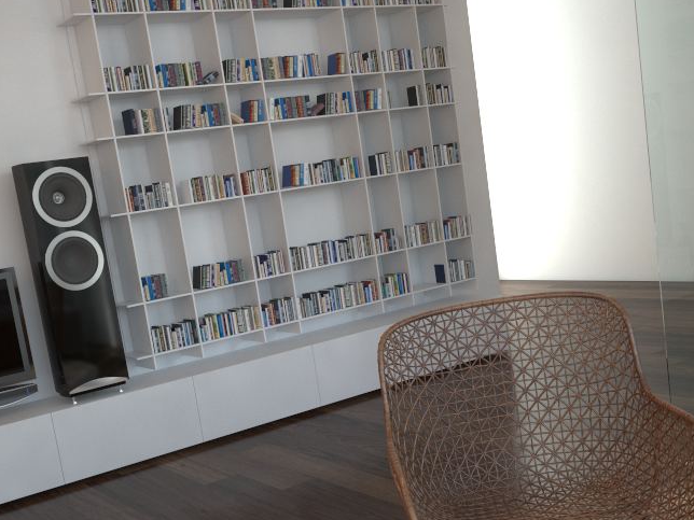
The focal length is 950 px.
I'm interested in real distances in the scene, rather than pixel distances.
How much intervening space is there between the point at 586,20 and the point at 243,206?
3914mm

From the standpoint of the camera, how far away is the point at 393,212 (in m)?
5.09

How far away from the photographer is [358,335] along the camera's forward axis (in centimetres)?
471

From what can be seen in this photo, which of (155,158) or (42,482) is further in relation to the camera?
(155,158)

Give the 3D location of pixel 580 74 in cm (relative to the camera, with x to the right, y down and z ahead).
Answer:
(178, -141, 742)

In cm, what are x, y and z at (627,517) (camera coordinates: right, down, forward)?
(68, 62, 226)

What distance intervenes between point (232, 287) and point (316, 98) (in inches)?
43.1

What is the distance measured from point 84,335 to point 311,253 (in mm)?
1262

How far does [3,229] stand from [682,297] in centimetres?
275

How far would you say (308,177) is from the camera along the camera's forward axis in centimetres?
475

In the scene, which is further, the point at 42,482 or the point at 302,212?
the point at 302,212

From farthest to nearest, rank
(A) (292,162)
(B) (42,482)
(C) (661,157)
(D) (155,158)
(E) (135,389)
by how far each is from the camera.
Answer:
(A) (292,162), (D) (155,158), (E) (135,389), (B) (42,482), (C) (661,157)

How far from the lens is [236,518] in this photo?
3.22 m

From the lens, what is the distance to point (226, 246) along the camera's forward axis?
4.70 m

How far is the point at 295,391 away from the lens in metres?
4.50

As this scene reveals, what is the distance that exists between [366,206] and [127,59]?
137 cm

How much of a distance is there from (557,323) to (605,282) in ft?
16.6

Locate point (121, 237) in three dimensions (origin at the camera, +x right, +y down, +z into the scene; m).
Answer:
(-1.01, -0.10, 4.27)

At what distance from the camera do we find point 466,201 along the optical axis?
5302 mm

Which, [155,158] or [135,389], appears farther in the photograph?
[155,158]

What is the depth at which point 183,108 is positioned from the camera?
4.35 meters

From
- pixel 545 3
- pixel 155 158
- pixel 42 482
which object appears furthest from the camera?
pixel 545 3

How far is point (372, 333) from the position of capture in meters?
4.76
